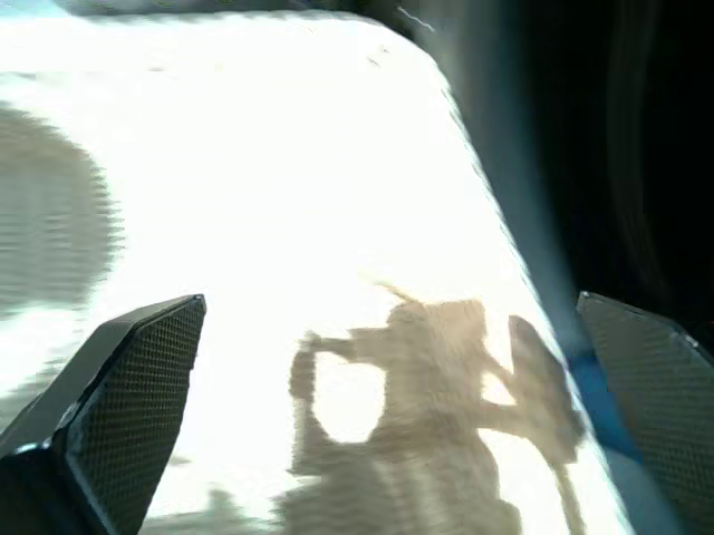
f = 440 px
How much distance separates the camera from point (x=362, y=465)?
about 18.6 cm
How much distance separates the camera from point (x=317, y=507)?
about 18.0 cm
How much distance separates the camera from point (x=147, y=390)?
about 7.9 cm
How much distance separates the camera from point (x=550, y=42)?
about 15.5 cm
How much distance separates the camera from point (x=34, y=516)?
about 5.4 cm
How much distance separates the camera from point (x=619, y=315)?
about 9.6 cm
